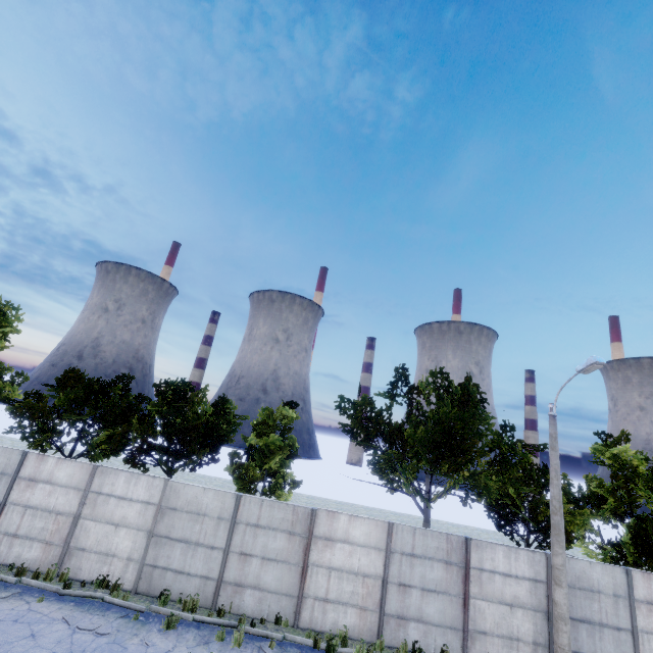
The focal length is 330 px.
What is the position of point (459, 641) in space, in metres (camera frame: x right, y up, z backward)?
(4.56, -10.79, -11.19)

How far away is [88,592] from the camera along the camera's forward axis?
1084 cm

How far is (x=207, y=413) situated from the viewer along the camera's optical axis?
18.5 metres

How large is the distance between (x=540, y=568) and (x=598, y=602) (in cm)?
215

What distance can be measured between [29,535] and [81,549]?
2062 millimetres

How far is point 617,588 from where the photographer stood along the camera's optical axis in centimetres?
1172

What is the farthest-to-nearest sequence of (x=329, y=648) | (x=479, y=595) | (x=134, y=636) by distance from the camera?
(x=479, y=595)
(x=329, y=648)
(x=134, y=636)

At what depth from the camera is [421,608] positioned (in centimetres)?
1146

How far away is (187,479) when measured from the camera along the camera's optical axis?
32.5 m

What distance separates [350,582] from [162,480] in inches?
313

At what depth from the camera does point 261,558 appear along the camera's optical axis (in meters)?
11.8

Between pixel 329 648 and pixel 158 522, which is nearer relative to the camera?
pixel 329 648

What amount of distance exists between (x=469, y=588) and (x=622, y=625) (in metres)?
5.33

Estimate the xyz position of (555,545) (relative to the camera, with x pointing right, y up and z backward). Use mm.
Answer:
(7673, -7332, -10938)

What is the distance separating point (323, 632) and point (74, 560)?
9.24 metres

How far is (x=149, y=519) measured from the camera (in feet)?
40.1

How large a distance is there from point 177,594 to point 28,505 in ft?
21.7

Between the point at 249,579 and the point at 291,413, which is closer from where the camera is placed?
the point at 249,579

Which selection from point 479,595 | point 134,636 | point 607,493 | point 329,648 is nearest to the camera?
point 134,636

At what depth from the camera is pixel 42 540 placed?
12.0 metres

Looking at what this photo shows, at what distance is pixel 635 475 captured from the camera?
1477cm

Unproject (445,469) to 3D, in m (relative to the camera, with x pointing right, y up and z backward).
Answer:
(5.60, -6.75, -15.38)
